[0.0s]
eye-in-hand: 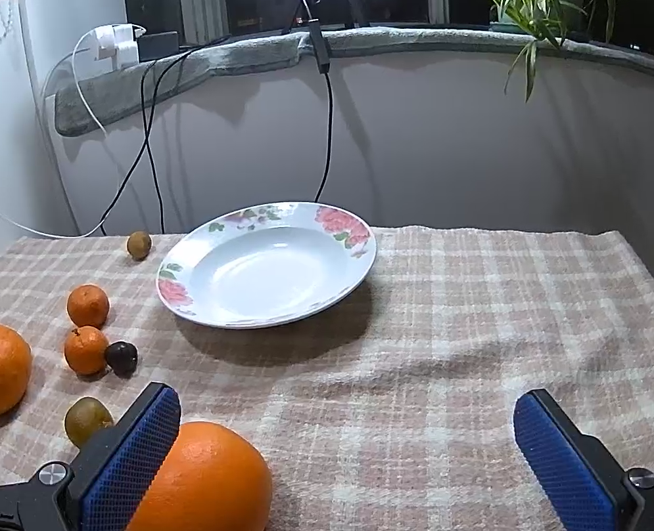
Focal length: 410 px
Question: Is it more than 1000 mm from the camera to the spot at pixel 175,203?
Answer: no

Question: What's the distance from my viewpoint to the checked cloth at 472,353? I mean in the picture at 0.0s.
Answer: 249 mm

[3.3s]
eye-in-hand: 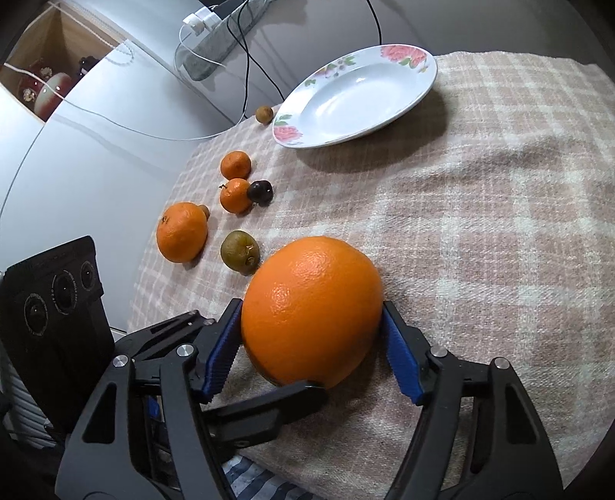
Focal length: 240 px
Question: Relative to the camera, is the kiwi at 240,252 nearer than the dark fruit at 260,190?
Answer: yes

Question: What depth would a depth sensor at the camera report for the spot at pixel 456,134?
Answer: 139 mm

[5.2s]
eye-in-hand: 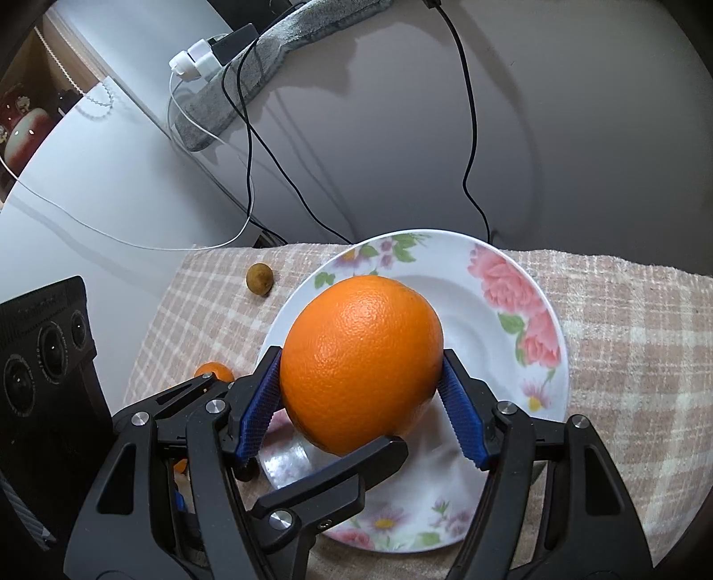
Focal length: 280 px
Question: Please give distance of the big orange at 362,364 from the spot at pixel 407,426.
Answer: 35 mm

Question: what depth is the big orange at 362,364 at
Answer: 85 mm

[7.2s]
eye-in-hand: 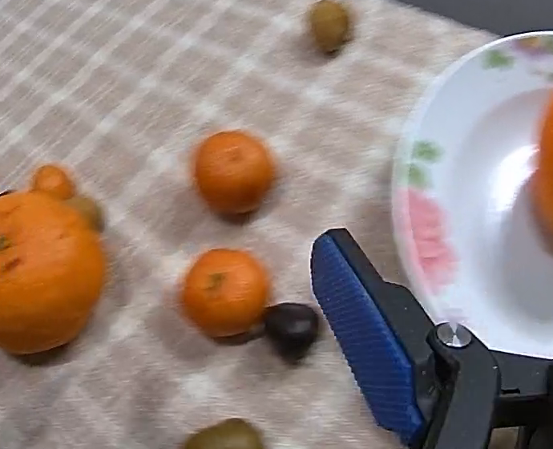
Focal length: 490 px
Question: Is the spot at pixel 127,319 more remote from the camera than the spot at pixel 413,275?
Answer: yes

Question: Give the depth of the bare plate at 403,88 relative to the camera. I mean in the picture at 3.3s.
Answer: 174 mm

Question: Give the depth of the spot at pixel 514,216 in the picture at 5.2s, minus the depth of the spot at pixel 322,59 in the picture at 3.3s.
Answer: -62 mm

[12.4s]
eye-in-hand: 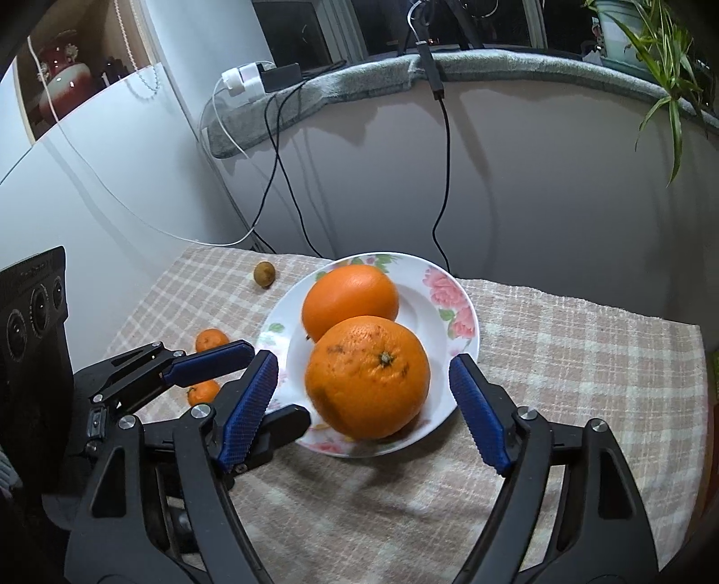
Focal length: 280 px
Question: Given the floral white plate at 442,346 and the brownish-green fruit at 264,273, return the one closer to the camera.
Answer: the floral white plate

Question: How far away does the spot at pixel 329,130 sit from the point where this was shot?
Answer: 351 mm

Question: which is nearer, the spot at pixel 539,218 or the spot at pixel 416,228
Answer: the spot at pixel 539,218

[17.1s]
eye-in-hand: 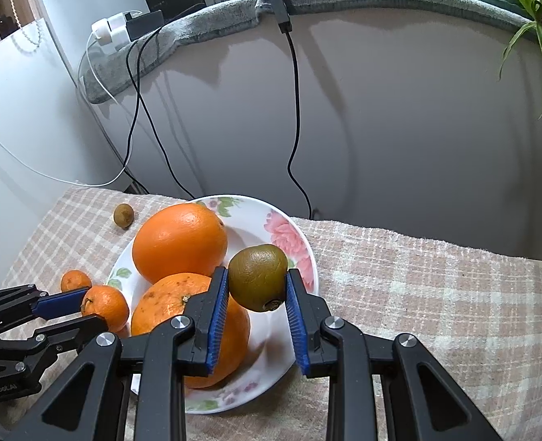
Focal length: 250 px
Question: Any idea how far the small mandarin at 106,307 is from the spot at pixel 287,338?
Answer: 121 mm

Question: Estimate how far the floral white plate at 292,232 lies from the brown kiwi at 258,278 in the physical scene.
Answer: 77 mm

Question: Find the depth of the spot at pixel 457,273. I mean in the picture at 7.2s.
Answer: 190 mm

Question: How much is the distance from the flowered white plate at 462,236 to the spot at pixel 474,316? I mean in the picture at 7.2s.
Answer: 38 mm

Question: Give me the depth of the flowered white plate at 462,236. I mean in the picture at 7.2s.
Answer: 202 mm

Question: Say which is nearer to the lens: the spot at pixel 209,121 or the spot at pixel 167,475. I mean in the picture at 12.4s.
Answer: the spot at pixel 167,475

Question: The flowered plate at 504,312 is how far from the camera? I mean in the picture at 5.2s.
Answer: 124 mm

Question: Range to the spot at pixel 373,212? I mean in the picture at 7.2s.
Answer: 231 mm

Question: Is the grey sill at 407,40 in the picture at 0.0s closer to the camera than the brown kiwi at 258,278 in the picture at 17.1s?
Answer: no

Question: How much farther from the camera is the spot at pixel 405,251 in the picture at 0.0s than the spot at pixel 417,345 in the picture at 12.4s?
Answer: 214 mm

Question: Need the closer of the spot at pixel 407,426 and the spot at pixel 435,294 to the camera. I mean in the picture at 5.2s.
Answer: the spot at pixel 407,426

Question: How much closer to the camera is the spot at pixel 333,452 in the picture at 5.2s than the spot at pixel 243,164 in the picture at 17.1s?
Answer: 320 mm

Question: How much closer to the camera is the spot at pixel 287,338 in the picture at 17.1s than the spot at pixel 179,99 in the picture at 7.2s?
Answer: 140 mm

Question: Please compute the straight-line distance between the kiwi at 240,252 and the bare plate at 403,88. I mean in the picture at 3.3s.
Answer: 209 mm

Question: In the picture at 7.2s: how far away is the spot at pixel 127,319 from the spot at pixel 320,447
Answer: 106 mm

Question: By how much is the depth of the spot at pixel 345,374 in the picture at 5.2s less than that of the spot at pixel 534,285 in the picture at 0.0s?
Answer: 218 mm

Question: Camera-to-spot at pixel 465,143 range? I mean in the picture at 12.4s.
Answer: 286 mm

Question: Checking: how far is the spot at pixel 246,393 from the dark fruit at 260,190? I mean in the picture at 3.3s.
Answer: 178 mm

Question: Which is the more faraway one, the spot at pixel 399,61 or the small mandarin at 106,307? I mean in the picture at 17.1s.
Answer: the spot at pixel 399,61

